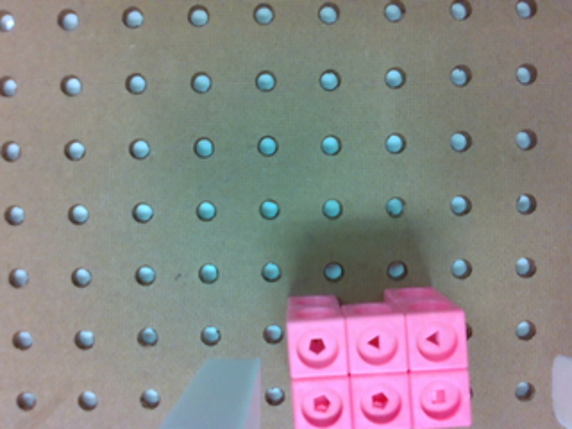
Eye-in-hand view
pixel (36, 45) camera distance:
21.4 centimetres
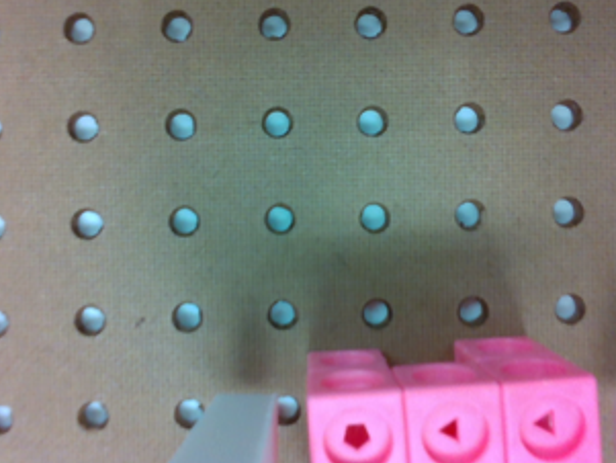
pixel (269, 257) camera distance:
16.6 centimetres
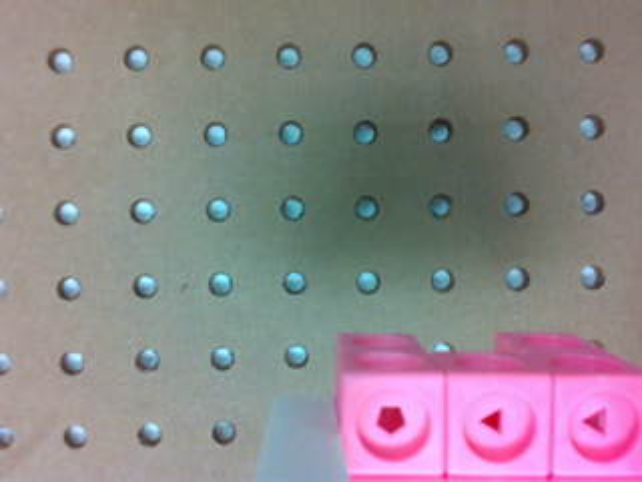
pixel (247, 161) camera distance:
20.7 centimetres
